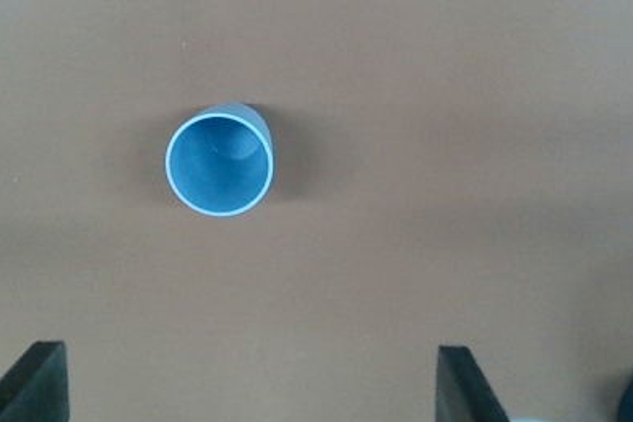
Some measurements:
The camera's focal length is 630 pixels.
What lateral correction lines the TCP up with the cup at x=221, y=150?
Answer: 0.055 metres left
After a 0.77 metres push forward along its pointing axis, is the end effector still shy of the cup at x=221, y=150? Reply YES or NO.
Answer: NO
